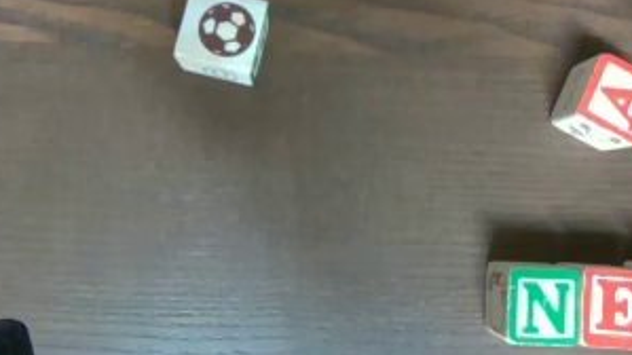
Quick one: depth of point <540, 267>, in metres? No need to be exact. 0.27m
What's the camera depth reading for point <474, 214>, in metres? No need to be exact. 0.30m
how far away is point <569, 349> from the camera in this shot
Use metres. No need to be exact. 0.30m
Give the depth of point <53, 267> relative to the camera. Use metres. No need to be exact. 0.29m
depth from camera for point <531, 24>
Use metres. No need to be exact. 0.30m
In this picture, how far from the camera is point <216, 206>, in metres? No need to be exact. 0.29m
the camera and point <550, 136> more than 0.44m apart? No
